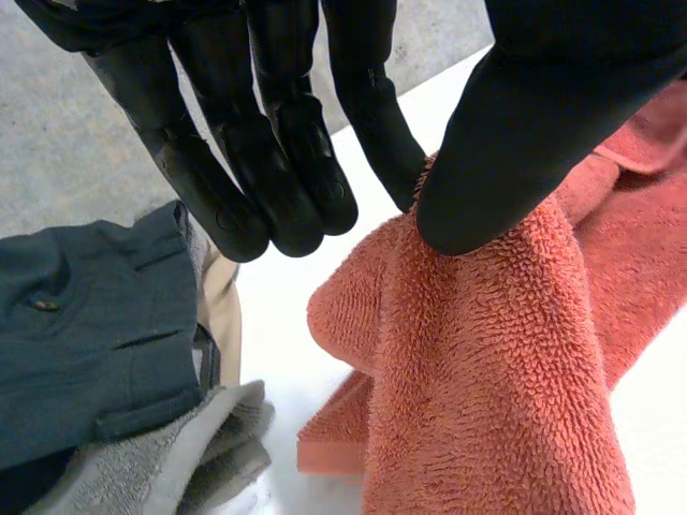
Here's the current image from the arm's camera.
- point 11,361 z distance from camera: 0.25 m
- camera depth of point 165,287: 0.36 m
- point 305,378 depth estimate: 0.31 m
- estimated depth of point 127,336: 0.29 m
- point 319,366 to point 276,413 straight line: 0.05 m
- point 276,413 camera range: 0.29 m
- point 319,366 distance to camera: 0.31 m
